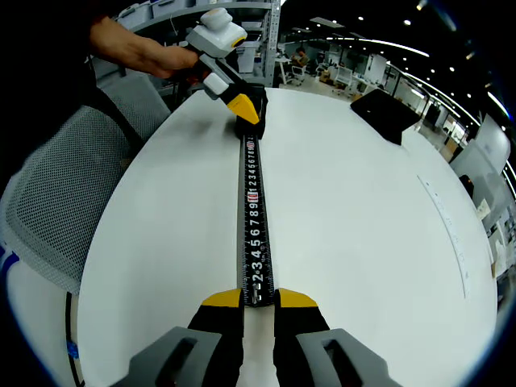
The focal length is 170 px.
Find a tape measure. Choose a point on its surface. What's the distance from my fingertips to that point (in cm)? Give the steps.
Where the fingertips would meet: at (265, 282), depth ≈ 12.5 cm
Tape measure: at (256, 262), depth ≈ 12.0 cm
Ahead = object depth − fingertip depth = 12.0 − 12.5 = -0.5 cm
Right of the fingertips ≈ -0.7 cm
Down from the fingertips ≈ -2.0 cm
Distance = √(ahead² + right² + down²) = √((-0.5)² + (-0.7)² + (-2.0)²) = 2.2 cm
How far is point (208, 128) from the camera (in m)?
0.268
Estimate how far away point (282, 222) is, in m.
0.164
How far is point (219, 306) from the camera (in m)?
0.077
